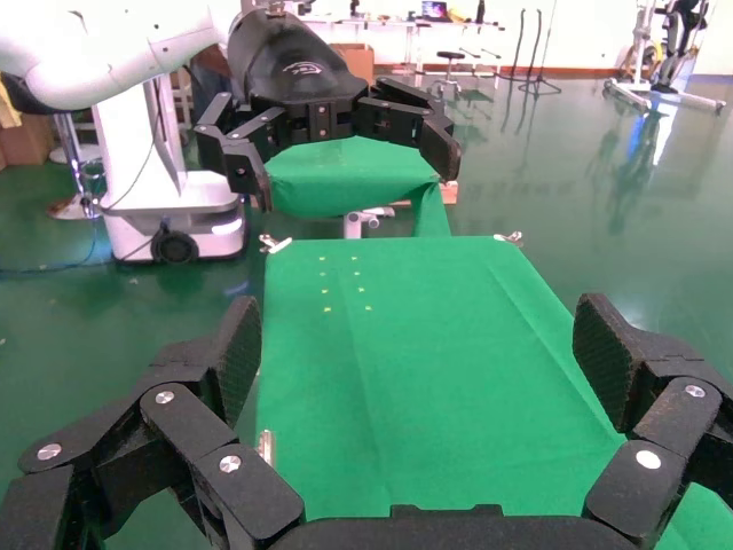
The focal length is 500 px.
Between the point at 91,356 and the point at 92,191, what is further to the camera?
the point at 92,191

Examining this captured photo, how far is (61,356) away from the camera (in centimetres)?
149.9

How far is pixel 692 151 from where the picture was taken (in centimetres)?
291.3

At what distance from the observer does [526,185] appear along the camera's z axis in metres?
2.565

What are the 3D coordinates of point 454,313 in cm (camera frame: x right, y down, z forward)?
(15.8, 6.9, 89.1)

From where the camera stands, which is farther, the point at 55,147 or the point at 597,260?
the point at 55,147

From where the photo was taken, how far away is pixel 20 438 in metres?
1.248

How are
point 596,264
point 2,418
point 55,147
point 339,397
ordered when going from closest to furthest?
1. point 339,397
2. point 2,418
3. point 596,264
4. point 55,147

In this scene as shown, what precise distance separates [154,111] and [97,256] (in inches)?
24.25

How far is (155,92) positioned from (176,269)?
63.7 cm

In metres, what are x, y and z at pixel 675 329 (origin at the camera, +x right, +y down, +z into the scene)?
(1.019, 0.180, 1.595)

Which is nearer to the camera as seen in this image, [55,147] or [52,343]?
[52,343]

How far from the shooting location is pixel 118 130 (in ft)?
5.733

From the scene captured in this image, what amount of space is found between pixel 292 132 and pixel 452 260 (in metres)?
0.776

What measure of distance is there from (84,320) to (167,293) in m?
0.268

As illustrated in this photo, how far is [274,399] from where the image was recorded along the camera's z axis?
2.371 feet

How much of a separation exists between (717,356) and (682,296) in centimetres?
32.3

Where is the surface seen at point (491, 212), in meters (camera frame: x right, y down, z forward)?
(0.587, -0.291, 2.315)

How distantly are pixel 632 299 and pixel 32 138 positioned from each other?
296.4 centimetres

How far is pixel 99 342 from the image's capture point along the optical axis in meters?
1.554

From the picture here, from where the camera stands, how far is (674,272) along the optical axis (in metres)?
1.865

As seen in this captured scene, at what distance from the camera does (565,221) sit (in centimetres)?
222.4

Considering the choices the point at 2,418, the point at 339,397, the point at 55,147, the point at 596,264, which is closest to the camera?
the point at 339,397
